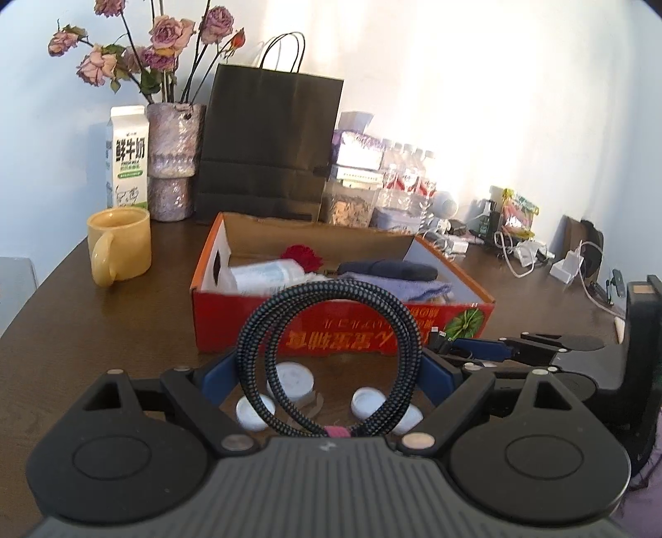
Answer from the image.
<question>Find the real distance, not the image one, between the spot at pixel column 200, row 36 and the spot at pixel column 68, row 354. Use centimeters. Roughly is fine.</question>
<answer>51</answer>
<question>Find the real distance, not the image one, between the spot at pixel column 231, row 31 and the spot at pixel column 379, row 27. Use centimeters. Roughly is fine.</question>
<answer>40</answer>
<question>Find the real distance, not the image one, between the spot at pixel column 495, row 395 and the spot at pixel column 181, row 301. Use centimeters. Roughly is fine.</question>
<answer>35</answer>
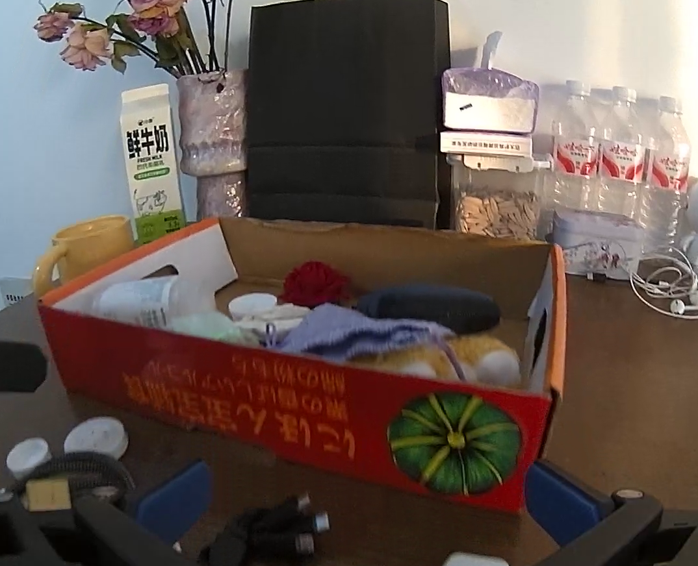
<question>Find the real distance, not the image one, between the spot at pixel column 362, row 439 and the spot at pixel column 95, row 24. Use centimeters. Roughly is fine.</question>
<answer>66</answer>
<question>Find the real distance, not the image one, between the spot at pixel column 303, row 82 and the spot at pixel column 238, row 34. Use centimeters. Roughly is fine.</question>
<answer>20</answer>
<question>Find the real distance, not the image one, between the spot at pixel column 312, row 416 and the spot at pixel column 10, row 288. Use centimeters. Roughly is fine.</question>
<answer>134</answer>
